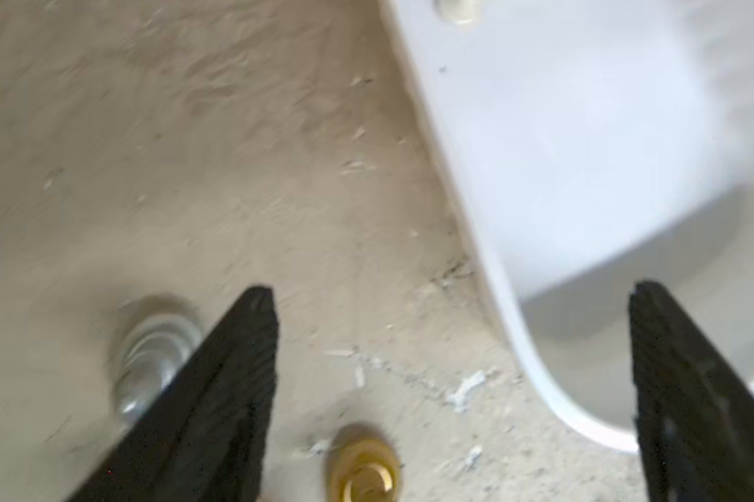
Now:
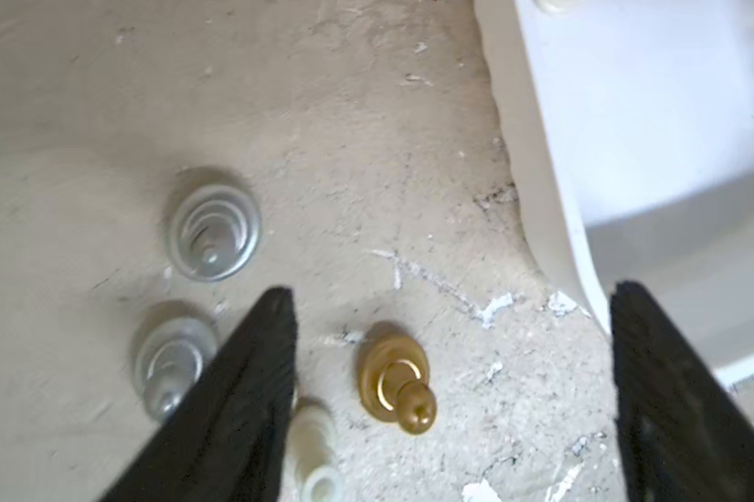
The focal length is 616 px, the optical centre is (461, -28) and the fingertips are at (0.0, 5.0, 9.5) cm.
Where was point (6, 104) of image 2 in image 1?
out of view
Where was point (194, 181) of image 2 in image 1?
[137, 314]
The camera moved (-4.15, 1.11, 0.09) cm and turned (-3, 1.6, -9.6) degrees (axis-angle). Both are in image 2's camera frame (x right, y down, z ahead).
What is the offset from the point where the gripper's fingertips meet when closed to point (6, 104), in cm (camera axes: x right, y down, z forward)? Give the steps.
In image 1: out of view, so can't triangulate
Estimated depth ~ 20.2 cm
Right of the camera ~ -14.9 cm
Down from the camera ~ 4.1 cm
Offset = (right, down, depth) - fingertips = (-14.9, 4.1, 20.2) - (0.0, 5.0, 9.5) = (-14.9, -0.9, 10.7) cm
If I closed now, would that point be between the fingertips? no
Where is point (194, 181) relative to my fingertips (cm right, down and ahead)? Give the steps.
In image 1: (137, 314)
Lens distortion: small
Corrected for the turn = (137, 314) rotated by (3, -1.6, 9.6) degrees = (73, 219)
Parallax in x = 73 - 194 = -121 px
Pixels from centre = 73 - 461 = -388 px
Depth = (focal length * move right - pixels from centre * move ahead) / parallax = (616 * (-4.15) - (-388) * 0.09) / (-121) = (-2556.4 - (-34.92)) / (-121) = -2521.48 / (-121) = 20.8 cm
Right of the camera ~ -9.1 cm
Down from the camera ~ 6.7 cm
Offset = (right, down, depth) - fingertips = (-9.1, 6.7, 20.8) - (0.0, 5.0, 9.5) = (-9.1, 1.7, 11.3) cm
If I closed now, would that point be between the fingertips? no
